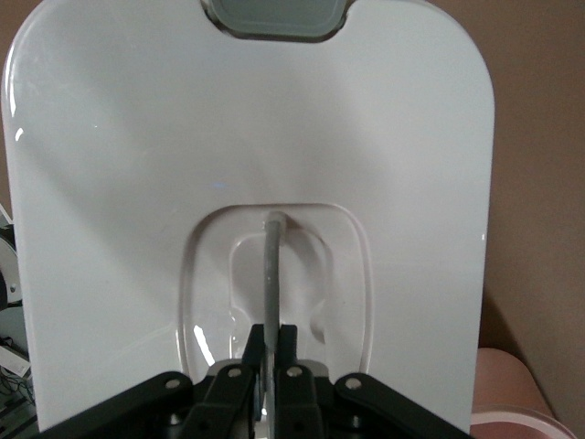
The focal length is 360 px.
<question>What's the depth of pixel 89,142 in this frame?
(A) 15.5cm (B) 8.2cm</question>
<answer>A</answer>
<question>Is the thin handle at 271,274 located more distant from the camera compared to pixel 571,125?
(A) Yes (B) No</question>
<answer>B</answer>
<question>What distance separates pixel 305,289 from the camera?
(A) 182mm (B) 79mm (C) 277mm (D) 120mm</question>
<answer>A</answer>
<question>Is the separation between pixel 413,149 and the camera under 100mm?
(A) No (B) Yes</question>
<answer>A</answer>
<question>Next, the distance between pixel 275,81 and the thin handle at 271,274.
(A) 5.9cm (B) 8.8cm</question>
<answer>B</answer>
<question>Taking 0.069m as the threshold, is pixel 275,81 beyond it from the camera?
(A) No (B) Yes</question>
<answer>B</answer>
